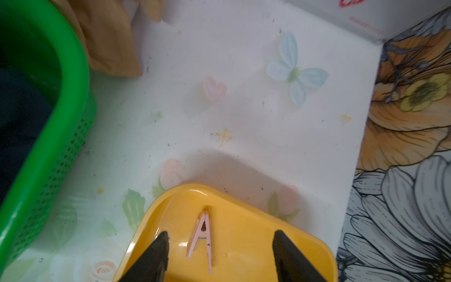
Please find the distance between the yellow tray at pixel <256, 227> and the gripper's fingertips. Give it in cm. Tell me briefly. About 16.5 centimetres.
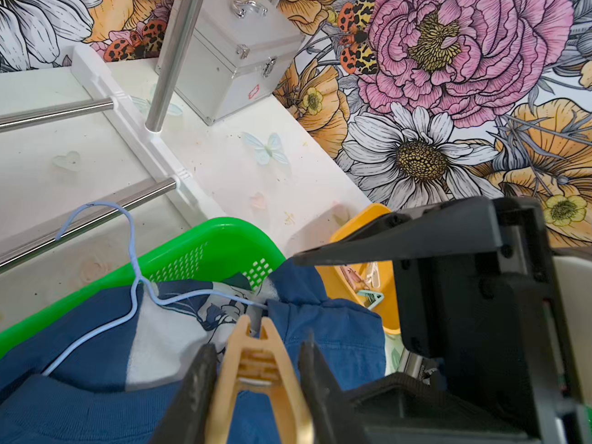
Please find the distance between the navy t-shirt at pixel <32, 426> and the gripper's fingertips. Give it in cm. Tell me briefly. About 17.6 centimetres.
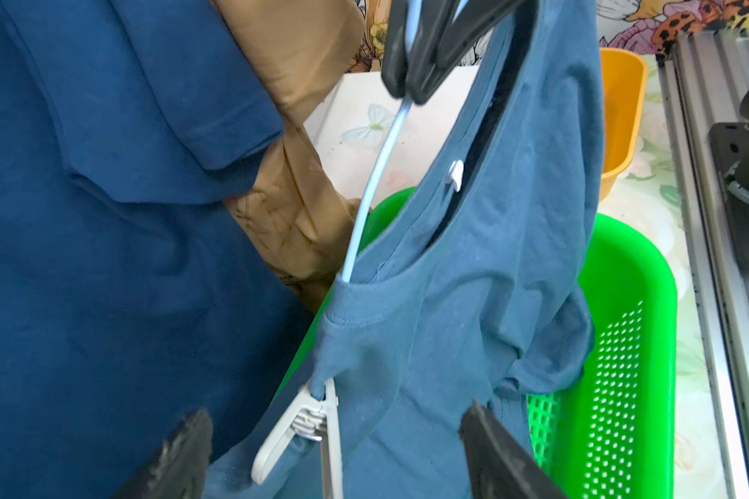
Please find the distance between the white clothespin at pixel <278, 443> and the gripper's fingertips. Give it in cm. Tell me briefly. About 7.7 centimetres.
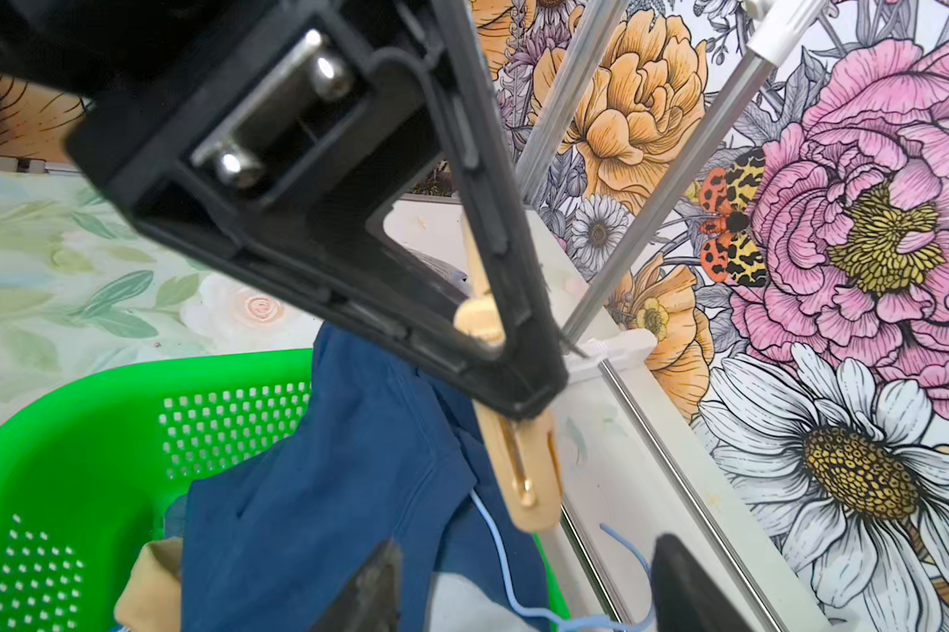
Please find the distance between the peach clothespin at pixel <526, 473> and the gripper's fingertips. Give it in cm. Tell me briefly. About 1.6 centimetres.
